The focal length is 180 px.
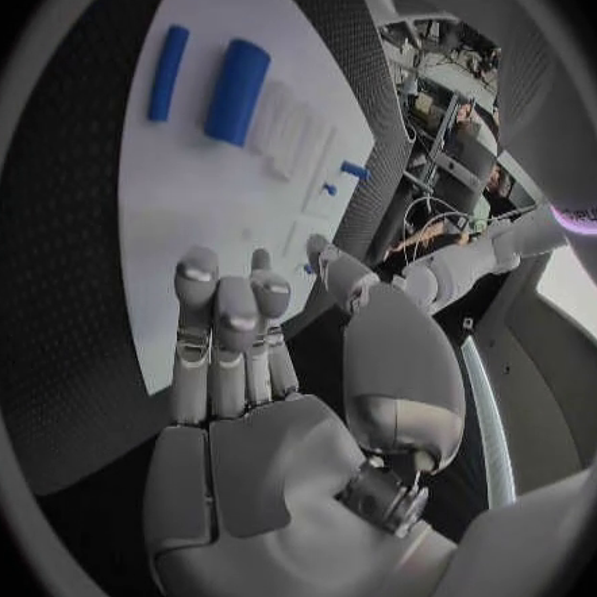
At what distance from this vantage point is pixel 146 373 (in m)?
0.176

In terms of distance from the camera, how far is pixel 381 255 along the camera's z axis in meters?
1.438

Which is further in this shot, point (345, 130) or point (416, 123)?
point (416, 123)

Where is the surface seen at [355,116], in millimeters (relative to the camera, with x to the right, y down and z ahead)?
(89, -226, 218)

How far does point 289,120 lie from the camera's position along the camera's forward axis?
15.4 cm

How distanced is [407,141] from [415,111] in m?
0.980

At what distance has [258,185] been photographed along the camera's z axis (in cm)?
17.9

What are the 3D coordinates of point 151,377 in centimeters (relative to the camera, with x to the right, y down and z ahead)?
(-19.5, 8.5, 18.7)

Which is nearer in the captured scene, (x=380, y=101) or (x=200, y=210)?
(x=200, y=210)

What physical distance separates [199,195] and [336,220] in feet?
0.963

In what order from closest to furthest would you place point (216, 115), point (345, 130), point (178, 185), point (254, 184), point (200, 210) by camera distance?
1. point (216, 115)
2. point (178, 185)
3. point (200, 210)
4. point (254, 184)
5. point (345, 130)

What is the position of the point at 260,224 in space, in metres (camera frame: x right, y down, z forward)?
(-0.047, -0.072, 0.213)

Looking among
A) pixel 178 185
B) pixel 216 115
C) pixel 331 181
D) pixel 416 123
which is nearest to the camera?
pixel 216 115

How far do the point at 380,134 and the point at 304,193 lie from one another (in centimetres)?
24.2

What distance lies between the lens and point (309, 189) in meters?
0.243

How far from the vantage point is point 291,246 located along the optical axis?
289mm

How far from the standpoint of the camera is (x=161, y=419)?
0.810ft

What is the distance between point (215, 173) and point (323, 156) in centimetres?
15.5

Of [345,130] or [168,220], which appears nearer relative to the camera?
[168,220]

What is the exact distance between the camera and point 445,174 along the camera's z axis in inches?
36.56

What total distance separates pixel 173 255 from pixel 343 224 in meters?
0.370

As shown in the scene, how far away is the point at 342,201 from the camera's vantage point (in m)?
0.340

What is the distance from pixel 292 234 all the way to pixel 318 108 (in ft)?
0.488
